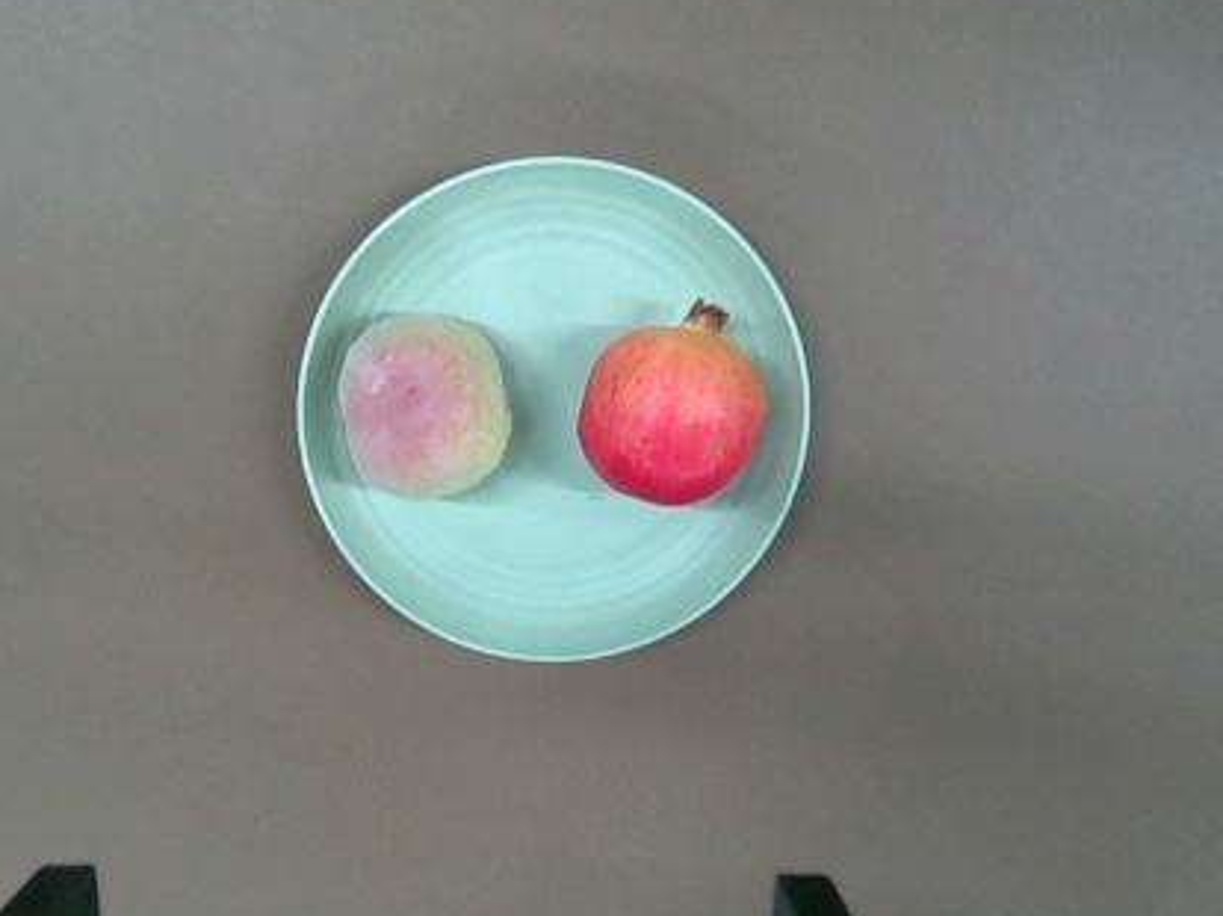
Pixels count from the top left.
How much is the width of the green plate?
A. 4.1 inches B. 18.9 inches C. 8.8 inches
C. 8.8 inches
